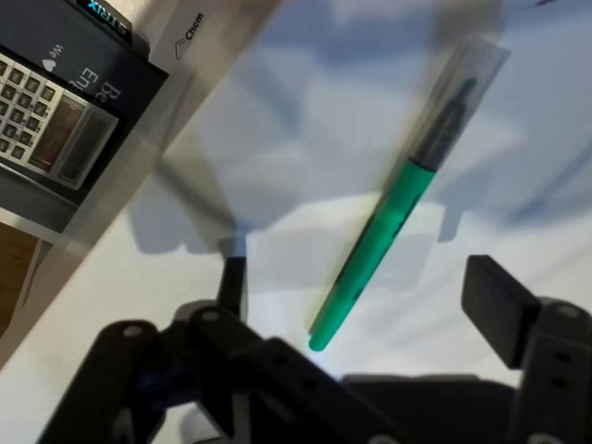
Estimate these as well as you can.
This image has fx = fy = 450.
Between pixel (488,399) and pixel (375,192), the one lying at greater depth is pixel (375,192).
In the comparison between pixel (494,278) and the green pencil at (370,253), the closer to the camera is pixel (494,278).
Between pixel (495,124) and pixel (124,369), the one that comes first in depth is pixel (124,369).
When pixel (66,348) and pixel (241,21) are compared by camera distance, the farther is pixel (66,348).
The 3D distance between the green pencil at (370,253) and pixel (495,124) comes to 63 mm.
